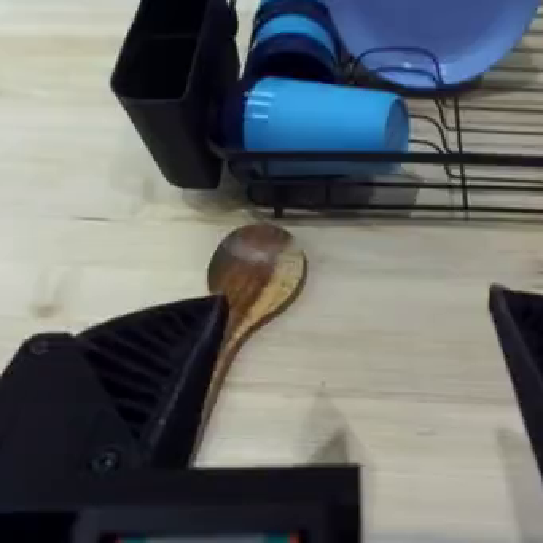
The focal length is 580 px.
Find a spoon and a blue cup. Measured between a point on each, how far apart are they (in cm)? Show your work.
Spoon: pixel (257, 263), depth ≈ 43.2 cm
Blue cup: pixel (292, 51), depth ≈ 44.0 cm
Difference across the image ≈ 16.2 cm
Depth difference = 44.0 - 43.2 = 0.8 cm
Total distance = √(difference across the image² + depth difference²) = √(16.2² + 0.8²) = 16.2 cm
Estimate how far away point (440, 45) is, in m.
0.516
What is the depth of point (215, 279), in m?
0.431
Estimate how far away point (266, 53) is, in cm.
44.3
